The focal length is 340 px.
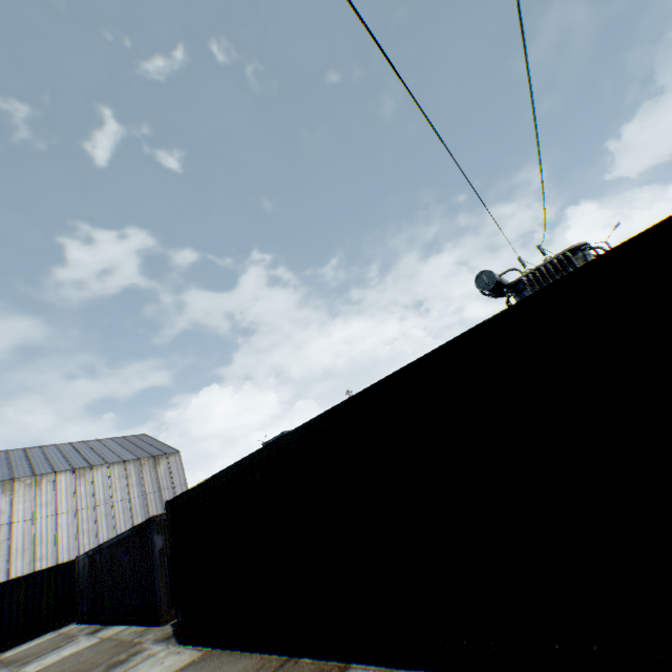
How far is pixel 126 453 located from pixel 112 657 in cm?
3652

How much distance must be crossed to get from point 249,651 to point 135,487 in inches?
1446

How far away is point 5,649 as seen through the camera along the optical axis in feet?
53.4

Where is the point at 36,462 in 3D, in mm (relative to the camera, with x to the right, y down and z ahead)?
(-31004, 13086, 34750)

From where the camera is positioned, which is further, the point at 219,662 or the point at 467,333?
the point at 219,662

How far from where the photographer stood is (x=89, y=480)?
109ft

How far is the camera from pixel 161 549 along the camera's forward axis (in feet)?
35.2

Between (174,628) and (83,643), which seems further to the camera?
(83,643)

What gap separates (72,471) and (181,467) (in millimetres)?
10133

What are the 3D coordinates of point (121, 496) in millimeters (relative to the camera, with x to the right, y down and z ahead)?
(-21628, 16129, 33844)

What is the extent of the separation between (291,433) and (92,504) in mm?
37672

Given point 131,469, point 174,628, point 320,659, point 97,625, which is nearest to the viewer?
point 320,659

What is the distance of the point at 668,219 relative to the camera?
257 cm

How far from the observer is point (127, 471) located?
35.7m

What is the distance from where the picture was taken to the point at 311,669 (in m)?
4.43

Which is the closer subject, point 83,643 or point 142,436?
point 83,643

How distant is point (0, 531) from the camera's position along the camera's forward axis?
27.4 meters

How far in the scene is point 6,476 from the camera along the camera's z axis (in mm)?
30656

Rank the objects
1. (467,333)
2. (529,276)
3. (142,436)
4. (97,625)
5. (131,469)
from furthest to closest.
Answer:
(142,436)
(131,469)
(97,625)
(529,276)
(467,333)

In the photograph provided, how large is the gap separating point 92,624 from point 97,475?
23.2 meters

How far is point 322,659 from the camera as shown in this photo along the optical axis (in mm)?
4566

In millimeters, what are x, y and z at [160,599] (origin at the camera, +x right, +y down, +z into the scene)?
(-5300, 7926, 10125)

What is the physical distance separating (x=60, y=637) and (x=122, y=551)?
5.70 m
